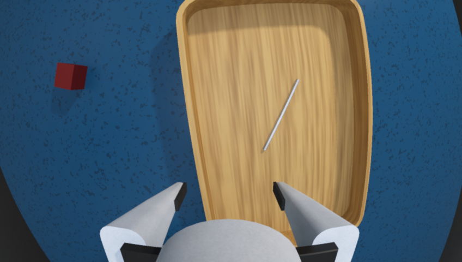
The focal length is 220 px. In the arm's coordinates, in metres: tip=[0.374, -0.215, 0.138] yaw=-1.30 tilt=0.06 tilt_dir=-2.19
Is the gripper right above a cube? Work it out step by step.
Cube: at (70, 76)
Spot straight below the gripper: (227, 154)
Error right in the picture ≈ -0.170 m
Error up in the picture ≈ 0.095 m
Picture right, in the arm's axes = (cos(yaw), sin(yaw)) = (cos(-1.30), sin(-1.30)) = (0.267, -0.964)
Picture up, in the arm's axes = (-sin(yaw), cos(yaw)) = (0.964, 0.267)
Move = error right × picture right + error up × picture up = -0.170 × (0.267, -0.964) + 0.095 × (0.964, 0.267) = (0.046, 0.189) m
Target = tip + move = (0.374, -0.215) + (0.046, 0.189) = (0.420, -0.026) m
Distance to move = √(0.046² + 0.189²) = 0.195 m
Lined up (within 0.02 m)? 0.195 ≥ 0.02, so no
